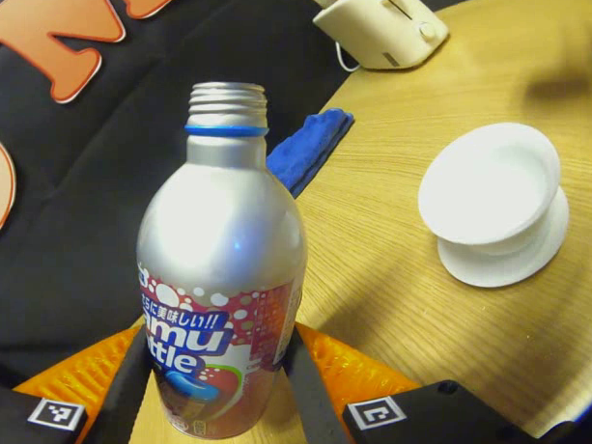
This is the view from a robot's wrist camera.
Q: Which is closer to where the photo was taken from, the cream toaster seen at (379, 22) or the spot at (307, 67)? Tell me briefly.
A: The nearer one is the cream toaster seen at (379, 22).
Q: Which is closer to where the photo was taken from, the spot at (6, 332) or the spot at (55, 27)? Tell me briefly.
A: The nearer one is the spot at (55, 27).
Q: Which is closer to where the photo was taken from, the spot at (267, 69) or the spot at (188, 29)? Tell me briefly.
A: The nearer one is the spot at (188, 29).
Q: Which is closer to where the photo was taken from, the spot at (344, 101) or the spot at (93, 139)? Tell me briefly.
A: The nearer one is the spot at (93, 139).
